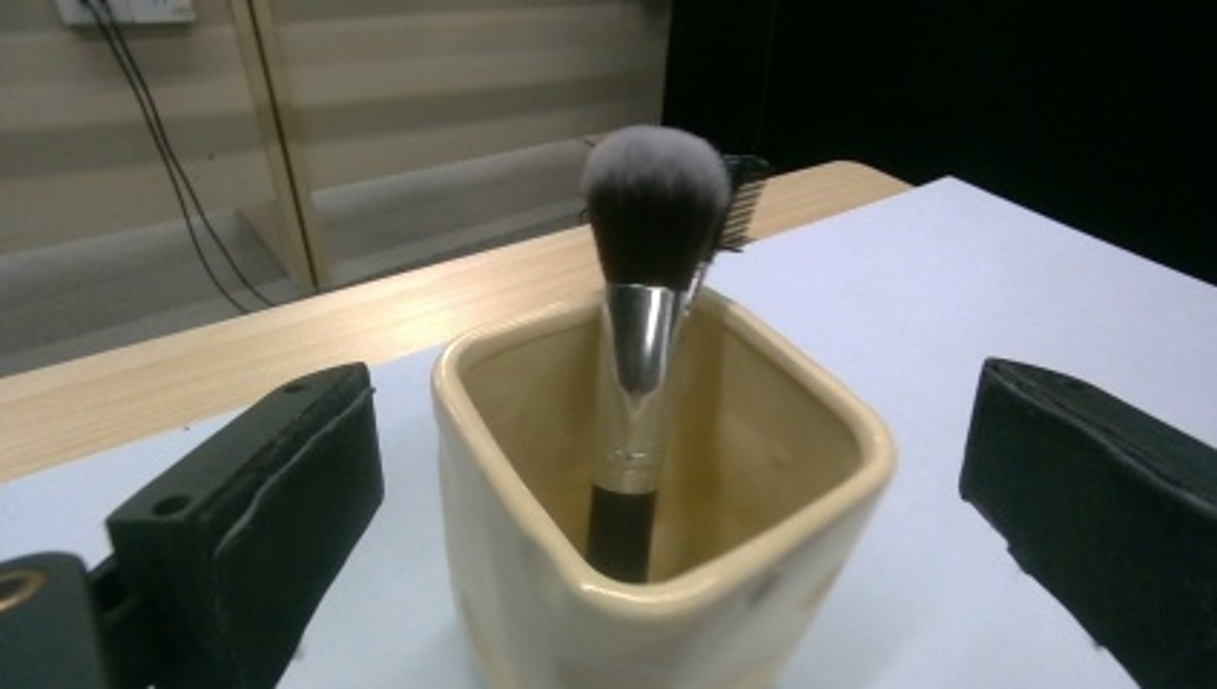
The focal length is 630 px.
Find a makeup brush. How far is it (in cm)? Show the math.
Location: (655, 185)
Edge pixels: (657, 127), (657, 492)
Span in pixels = 492 - 127 = 365 px
Real span ≈ 8.8 cm
Depth = focal length × real span / span in pixels = 630 × 8.8 / 365 = 15.2 cm
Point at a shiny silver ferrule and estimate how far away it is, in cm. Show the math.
Location: (644, 308)
Edge pixels: (618, 492), (647, 287)
Span in pixels = √((647 - 618)² + (492 - 287)²) = 207 px
Real span ≈ 5.0 cm
Depth = focal length × real span / span in pixels = 630 × 5.0 / 207 = 15.2 cm
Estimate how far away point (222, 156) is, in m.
1.16
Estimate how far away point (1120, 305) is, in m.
0.41
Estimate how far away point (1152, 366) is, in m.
0.35
